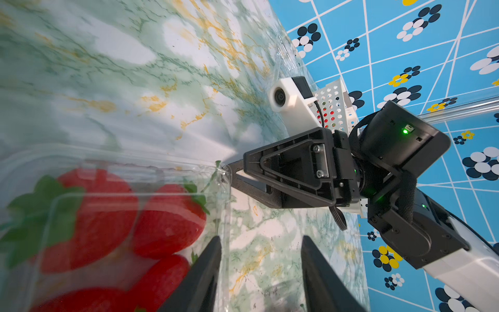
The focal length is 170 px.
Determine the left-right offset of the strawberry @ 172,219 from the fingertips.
My estimate is 5.9 centimetres to the left.

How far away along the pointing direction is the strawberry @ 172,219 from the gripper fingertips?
Estimated 2.5 centimetres.

